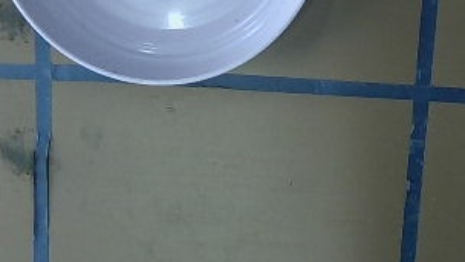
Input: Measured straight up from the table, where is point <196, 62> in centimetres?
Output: 1.6
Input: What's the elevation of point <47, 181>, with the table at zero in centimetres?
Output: 0.0
